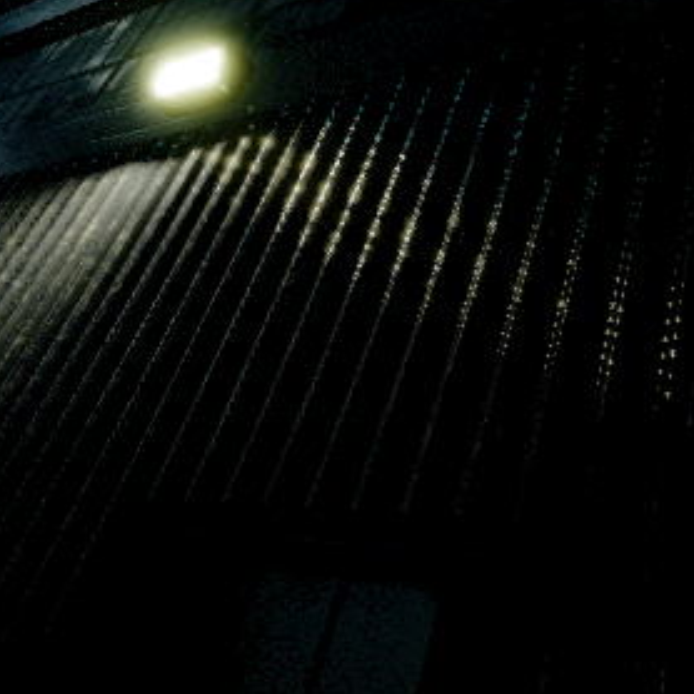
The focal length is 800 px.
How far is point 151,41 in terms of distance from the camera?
5.76m

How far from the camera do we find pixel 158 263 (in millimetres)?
3548

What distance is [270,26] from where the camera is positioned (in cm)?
485

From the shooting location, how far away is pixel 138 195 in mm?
4040

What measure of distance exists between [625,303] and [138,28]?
5.07 metres

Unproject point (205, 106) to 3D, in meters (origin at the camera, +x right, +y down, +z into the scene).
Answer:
(-0.68, -1.24, 4.22)

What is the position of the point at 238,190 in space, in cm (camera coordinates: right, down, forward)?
(-44, -68, 356)

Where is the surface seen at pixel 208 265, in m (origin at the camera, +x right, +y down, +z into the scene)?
(-0.52, -0.33, 3.32)

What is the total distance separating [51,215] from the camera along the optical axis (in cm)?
444

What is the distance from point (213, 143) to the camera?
156 inches

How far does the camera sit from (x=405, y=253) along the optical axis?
269 centimetres

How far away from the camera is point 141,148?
4361 mm

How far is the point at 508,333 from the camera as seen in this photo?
2238mm
